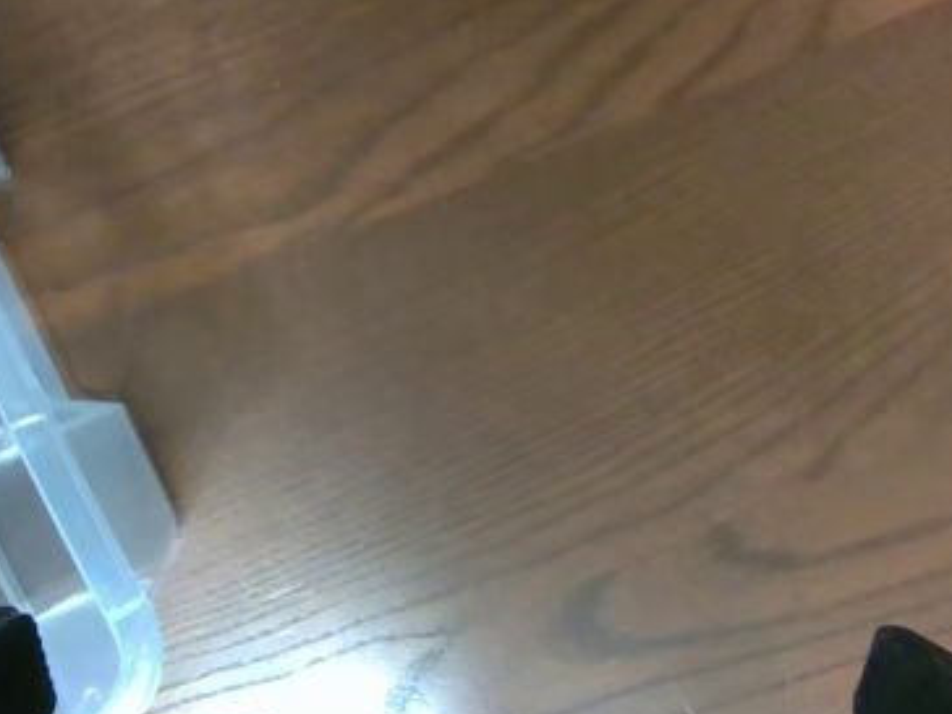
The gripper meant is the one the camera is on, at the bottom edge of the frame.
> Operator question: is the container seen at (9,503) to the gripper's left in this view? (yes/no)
Yes.
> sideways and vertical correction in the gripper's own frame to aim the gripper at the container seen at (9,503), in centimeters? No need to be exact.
Left by 18 centimeters, down by 12 centimeters.
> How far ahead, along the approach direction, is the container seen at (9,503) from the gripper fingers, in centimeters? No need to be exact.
22 centimeters.
